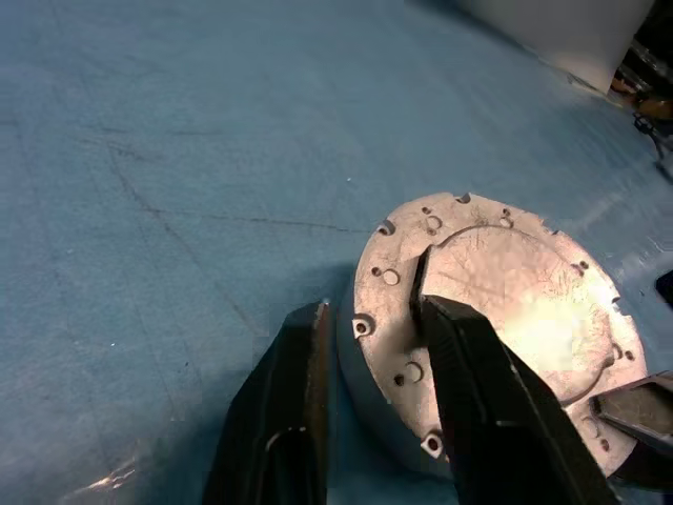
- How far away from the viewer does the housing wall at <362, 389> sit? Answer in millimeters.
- ~117 millimeters
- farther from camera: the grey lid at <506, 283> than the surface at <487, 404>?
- yes
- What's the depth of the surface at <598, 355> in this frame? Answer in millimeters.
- ~127 millimeters
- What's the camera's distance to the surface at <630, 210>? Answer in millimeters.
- ~453 millimeters
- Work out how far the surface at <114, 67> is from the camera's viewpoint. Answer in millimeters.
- ~170 millimeters
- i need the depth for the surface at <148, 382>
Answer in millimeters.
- ~106 millimeters
